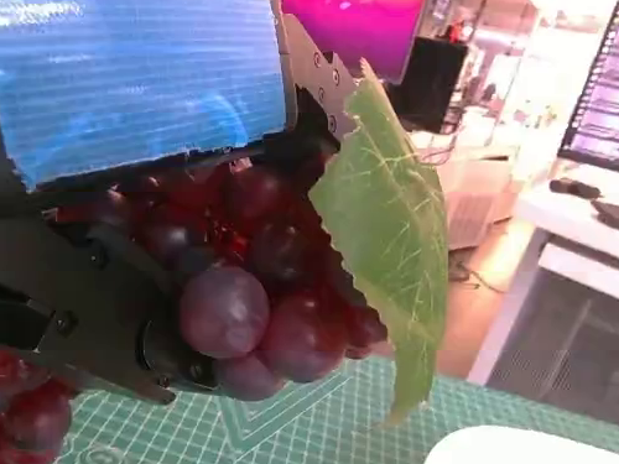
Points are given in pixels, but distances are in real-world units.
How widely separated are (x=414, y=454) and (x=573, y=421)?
0.172m

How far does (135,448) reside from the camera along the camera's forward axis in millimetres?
263

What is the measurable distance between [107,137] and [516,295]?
5.750 ft

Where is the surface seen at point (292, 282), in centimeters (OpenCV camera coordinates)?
(-0.4, 1.2, 11.2)

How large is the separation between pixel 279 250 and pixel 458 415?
32.2 centimetres

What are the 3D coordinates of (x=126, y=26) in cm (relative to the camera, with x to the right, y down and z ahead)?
(-2.4, -2.7, 6.3)

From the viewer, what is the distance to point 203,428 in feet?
0.954

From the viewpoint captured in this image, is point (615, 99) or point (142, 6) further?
point (615, 99)

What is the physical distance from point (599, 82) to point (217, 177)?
1.394 m

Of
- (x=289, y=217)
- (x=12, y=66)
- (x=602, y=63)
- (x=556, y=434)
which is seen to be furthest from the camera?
(x=602, y=63)

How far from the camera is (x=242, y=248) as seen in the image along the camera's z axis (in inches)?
4.67

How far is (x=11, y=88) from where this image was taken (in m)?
0.053

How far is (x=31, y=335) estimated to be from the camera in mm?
73

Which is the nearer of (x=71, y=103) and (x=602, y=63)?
(x=71, y=103)

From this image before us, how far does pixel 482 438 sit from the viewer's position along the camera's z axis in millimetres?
264

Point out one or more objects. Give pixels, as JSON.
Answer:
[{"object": "grapes", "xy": [225, 307]}]

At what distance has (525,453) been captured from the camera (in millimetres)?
275

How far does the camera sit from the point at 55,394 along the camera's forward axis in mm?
105
